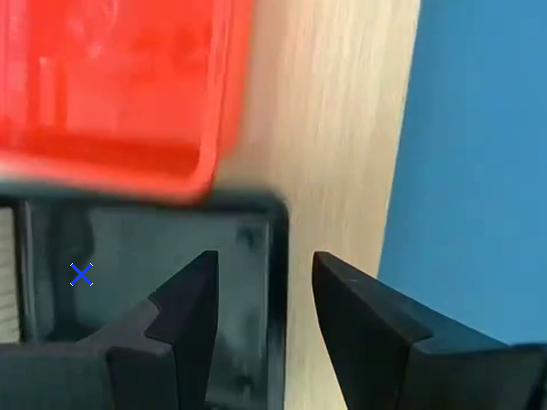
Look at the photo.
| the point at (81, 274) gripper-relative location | Left 3.2 inches / down 1.3 inches / forward 2.2 inches |
